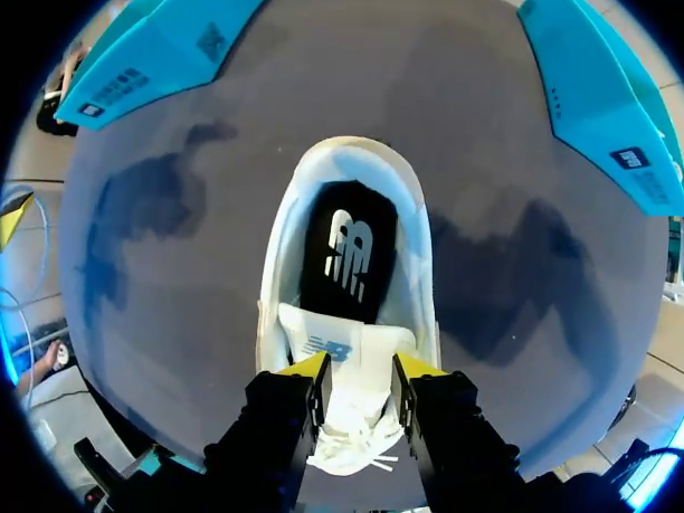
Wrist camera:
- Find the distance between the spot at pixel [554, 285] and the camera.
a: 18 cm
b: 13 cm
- a
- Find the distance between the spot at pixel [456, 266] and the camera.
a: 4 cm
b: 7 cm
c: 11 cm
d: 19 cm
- d
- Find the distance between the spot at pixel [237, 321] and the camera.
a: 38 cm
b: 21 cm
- b
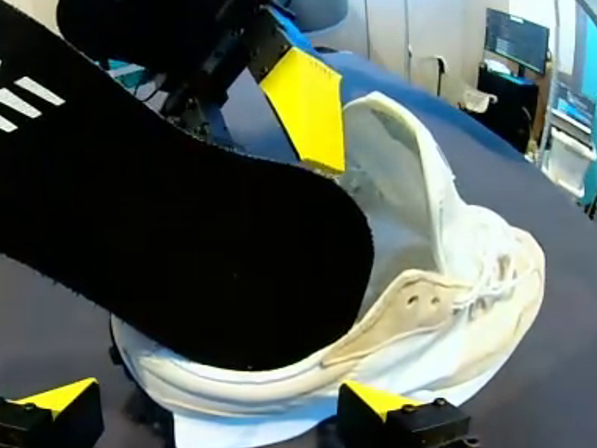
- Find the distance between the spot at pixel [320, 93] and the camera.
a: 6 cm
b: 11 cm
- b
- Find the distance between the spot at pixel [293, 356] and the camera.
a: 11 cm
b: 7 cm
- a
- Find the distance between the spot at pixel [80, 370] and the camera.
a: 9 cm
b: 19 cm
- b
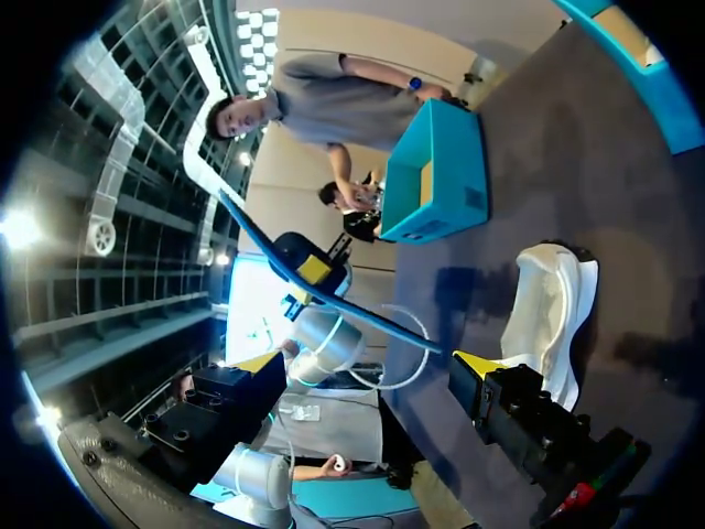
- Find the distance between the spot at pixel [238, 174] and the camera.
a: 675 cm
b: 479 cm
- b
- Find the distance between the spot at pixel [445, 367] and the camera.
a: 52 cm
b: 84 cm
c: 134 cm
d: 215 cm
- a
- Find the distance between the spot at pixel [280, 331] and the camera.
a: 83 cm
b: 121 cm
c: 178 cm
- c
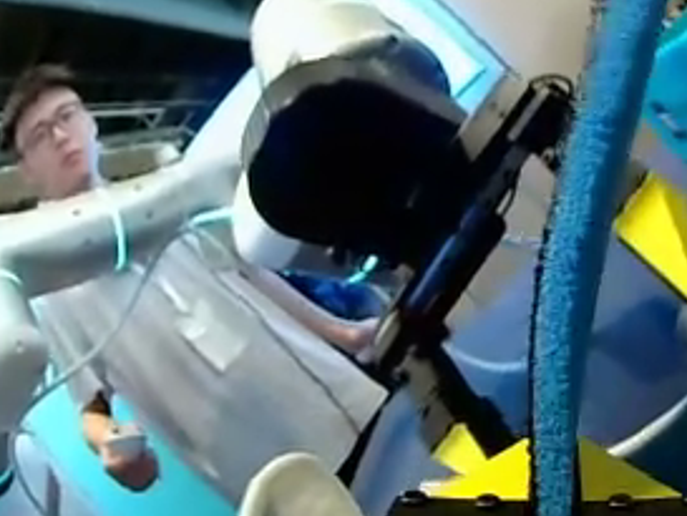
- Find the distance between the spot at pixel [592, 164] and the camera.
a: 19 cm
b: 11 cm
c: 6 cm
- c
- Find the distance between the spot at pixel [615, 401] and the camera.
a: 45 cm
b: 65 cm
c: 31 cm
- c
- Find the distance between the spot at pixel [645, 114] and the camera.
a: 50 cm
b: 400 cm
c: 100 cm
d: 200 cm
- a
